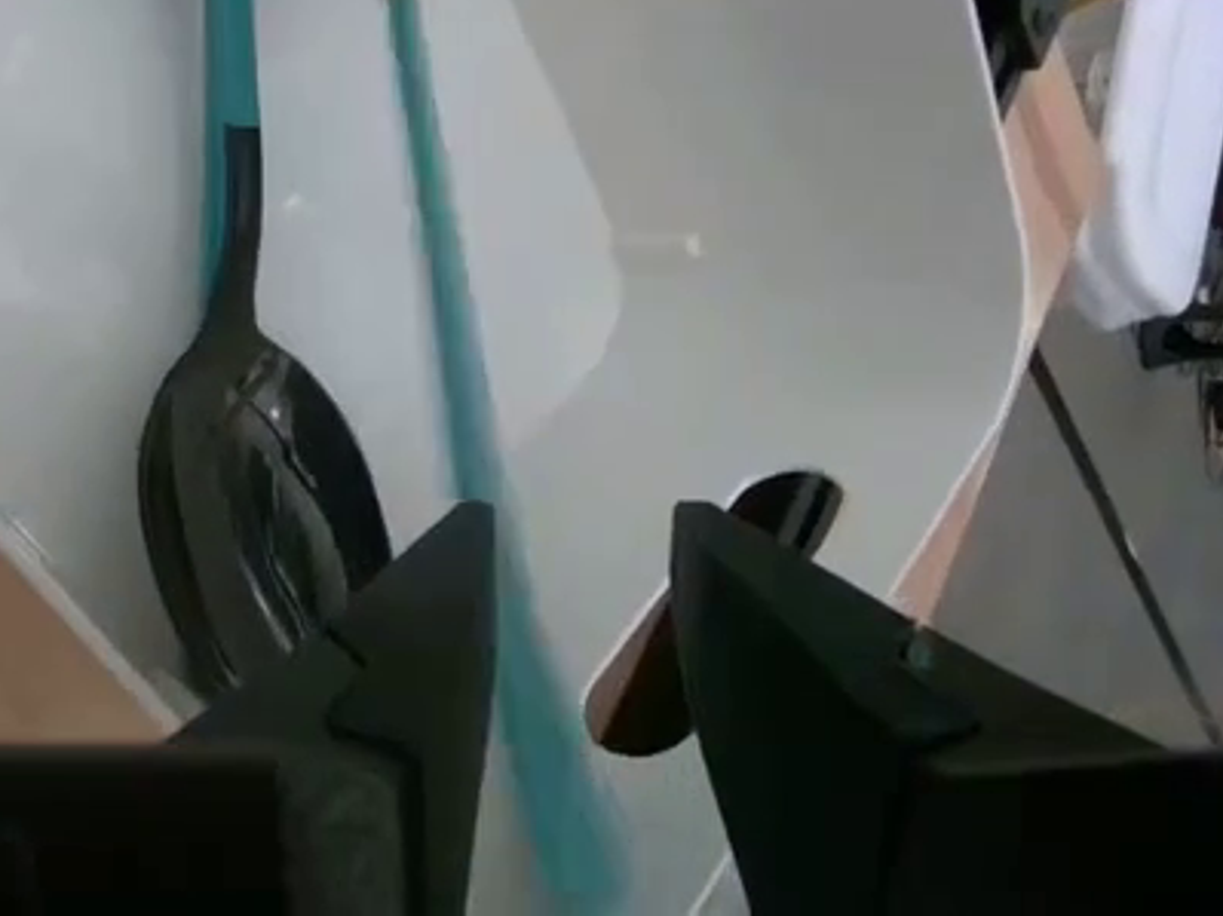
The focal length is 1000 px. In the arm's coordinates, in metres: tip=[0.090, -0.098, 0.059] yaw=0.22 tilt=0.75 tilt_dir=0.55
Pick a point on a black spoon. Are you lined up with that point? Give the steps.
Black spoon: at (252, 488)
Where the gripper would land if lowered straight down: (347, 460)
Gap right in the picture: about -0.015 m
Gap up in the picture: about -0.002 m
Picture right, in the arm's axes = (cos(yaw), sin(yaw)) = (cos(0.22), sin(0.22)) = (0.976, 0.218)
Picture up, in the arm's axes = (-sin(yaw), cos(yaw)) = (-0.218, 0.976)
Move = gap right * picture right + gap up * picture up = -0.015 * (0.976, 0.218) + (-0.002) * (-0.218, 0.976) = (-0.014, -0.005) m
New position = tip + move = (0.090, -0.098) + (-0.014, -0.005) = (0.076, -0.103) m
Distance to move = sqrt((-0.014)^2 + (-0.005)^2) = 0.015 m
Lined up (within 0.02 m)? 0.015 < 0.02, so yes
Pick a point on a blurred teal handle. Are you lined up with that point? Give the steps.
Blurred teal handle: at (482, 476)
Where the gripper would land if lowered straight down: (347, 460)
Gap right in the picture: about 0.042 m
Gap up in the picture: about -0.013 m
Picture right, in the arm's axes = (cos(yaw), sin(yaw)) = (cos(0.22), sin(0.22)) = (0.976, 0.218)
Picture up, in the arm's axes = (-sin(yaw), cos(yaw)) = (-0.218, 0.976)
Move = gap right * picture right + gap up * picture up = 0.042 * (0.976, 0.218) + (-0.013) * (-0.218, 0.976) = (0.044, -0.004) m
New position = tip + move = (0.090, -0.098) + (0.044, -0.004) = (0.134, -0.102) m
Distance to move = sqrt(0.044^2 + (-0.004)^2) = 0.044 m
Lined up (within 0.02 m)? 0.044 >= 0.02, so no
